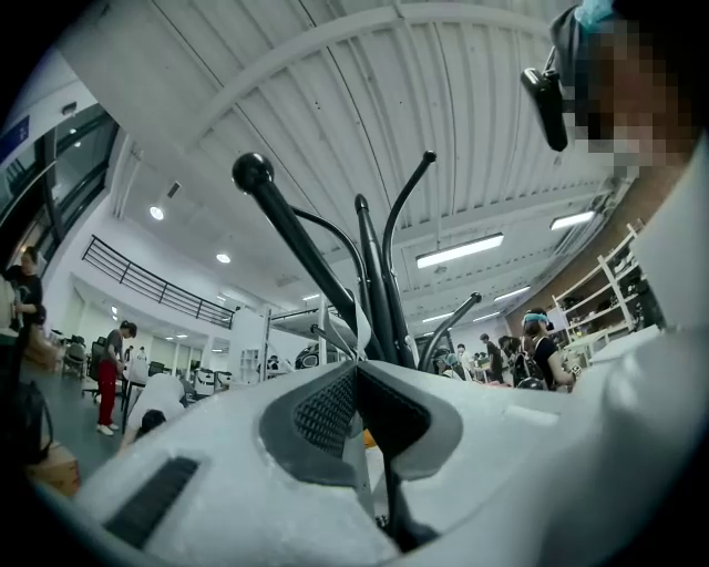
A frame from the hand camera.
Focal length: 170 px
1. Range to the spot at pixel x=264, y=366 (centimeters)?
120.2 cm.
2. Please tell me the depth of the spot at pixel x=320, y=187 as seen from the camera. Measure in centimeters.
145.5 cm.
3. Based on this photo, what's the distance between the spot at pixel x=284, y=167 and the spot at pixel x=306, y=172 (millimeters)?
199 mm.
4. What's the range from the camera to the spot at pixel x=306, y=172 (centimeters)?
130.1 cm.
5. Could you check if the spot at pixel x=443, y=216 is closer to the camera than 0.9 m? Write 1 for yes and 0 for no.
0
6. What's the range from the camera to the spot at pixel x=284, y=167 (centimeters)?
123.2 cm.
